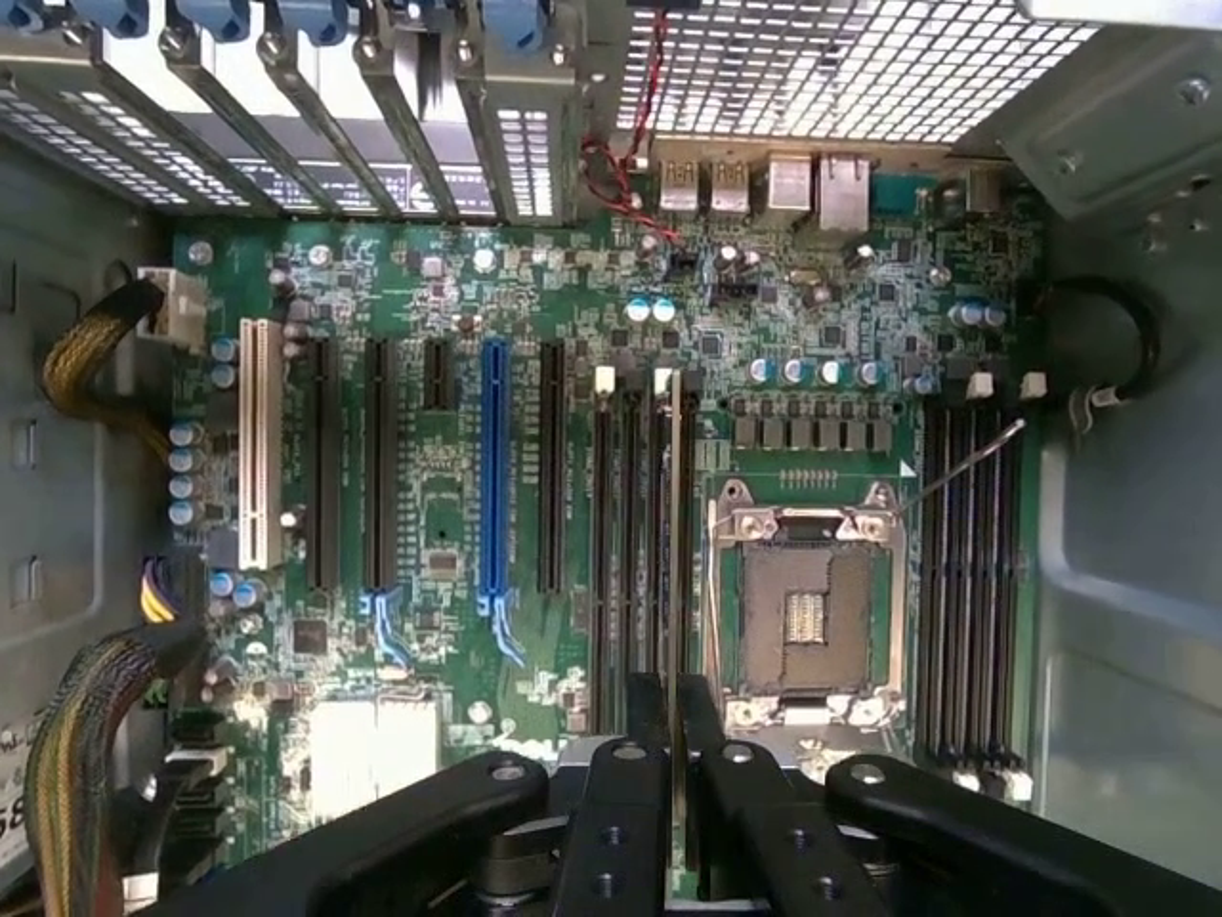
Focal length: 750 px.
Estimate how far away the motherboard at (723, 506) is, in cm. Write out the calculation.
Actual size ≈ 32.0 cm
Endpoints: (176, 542), (1035, 487)
Size in pixels = √((1035 - 176)² + (542 - 487)²) = 861 px
Distance from the camera = focal length × actual size / size in pixels = 750 × 32.0 / 861 = 27.9 cm
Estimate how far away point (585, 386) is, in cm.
27.6
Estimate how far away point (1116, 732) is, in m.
0.248
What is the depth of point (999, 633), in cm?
28.4
